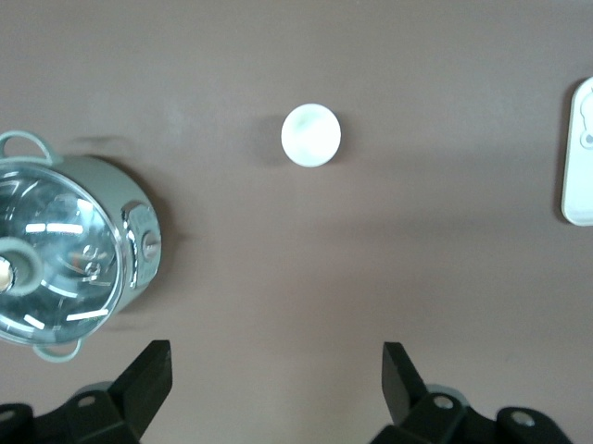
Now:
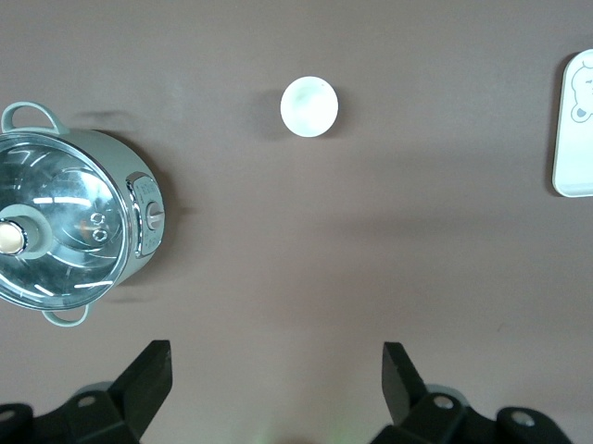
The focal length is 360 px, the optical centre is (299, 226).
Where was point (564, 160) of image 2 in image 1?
[574, 186]
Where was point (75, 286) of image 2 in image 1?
[67, 318]
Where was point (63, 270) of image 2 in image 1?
[55, 301]
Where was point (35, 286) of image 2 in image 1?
[25, 319]
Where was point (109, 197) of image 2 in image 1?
[103, 225]
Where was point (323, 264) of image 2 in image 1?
[325, 292]
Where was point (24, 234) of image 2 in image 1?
[13, 269]
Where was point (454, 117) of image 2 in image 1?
[460, 142]
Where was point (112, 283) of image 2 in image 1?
[106, 314]
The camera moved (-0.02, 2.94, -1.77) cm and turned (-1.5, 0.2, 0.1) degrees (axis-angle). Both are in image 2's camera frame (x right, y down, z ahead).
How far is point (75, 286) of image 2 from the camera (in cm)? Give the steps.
In image 1: (67, 318)
Lens distortion: small
Corrected for the turn = (67, 318) rotated by (1.5, -0.2, -0.1) degrees = (67, 309)
Parallax in y = 309 − 286 = 23 px
Pixels from centre = 309 − 226 = 83 px
Depth = (focal length × move down − pixels from centre × move ahead) / parallax = (360 × 2.94 − 83 × (-1.77)) / 23 = (1058.4 − (-146.91)) / 23 = 1205.31 / 23 = 52.4 cm
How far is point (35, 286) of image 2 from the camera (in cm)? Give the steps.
In image 1: (25, 319)
Lens distortion: small
Corrected for the turn = (25, 319) rotated by (1.5, -0.2, -0.1) degrees = (25, 310)
Parallax in y = 310 − 286 = 24 px
Pixels from centre = 310 − 226 = 84 px
Depth = (focal length × move down − pixels from centre × move ahead) / parallax = (360 × 2.94 − 84 × (-1.77)) / 24 = (1058.4 − (-148.68)) / 24 = 1207.08 / 24 = 50.3 cm
